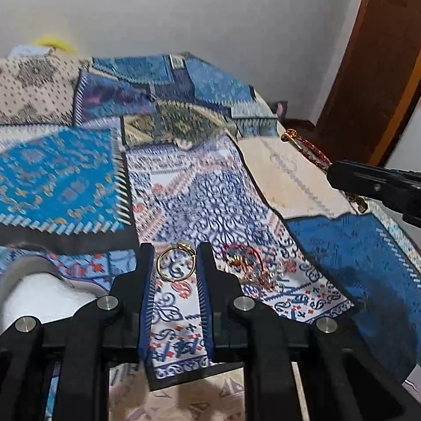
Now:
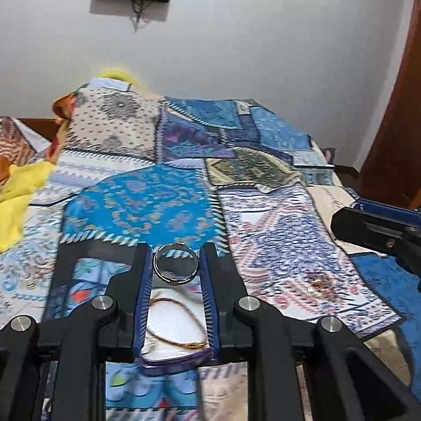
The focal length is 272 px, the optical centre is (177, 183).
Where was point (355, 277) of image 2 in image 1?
[292, 249]
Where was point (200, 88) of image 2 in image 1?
[140, 48]
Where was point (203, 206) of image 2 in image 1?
[106, 170]
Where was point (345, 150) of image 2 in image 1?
[301, 103]
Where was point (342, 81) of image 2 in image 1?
[293, 34]
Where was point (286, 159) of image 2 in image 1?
[222, 112]
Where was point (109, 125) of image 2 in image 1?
[24, 94]
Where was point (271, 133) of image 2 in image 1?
[207, 86]
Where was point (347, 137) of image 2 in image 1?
[302, 90]
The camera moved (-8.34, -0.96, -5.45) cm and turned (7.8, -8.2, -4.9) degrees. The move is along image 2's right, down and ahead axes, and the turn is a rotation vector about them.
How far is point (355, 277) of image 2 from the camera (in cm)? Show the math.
Same point in image 1: (292, 249)
Lens distortion: too large to triangulate
Estimated depth ≈ 27.5 cm
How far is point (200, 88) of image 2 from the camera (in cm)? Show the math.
Same point in image 1: (140, 48)
Lens distortion: too large to triangulate
Estimated depth ≈ 154.5 cm
